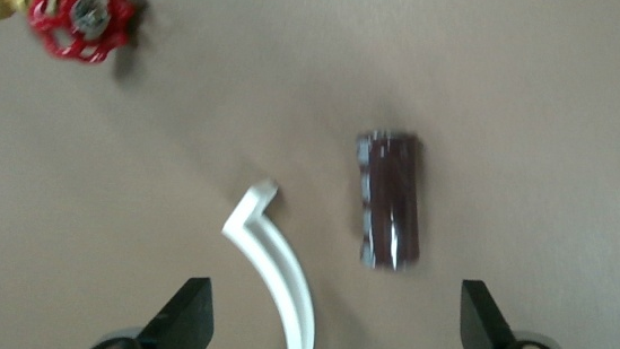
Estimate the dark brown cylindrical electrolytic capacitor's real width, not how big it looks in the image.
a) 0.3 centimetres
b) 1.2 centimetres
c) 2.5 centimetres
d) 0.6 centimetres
c) 2.5 centimetres
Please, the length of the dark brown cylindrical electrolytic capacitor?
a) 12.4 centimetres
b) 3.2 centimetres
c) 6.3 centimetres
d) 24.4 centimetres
c) 6.3 centimetres
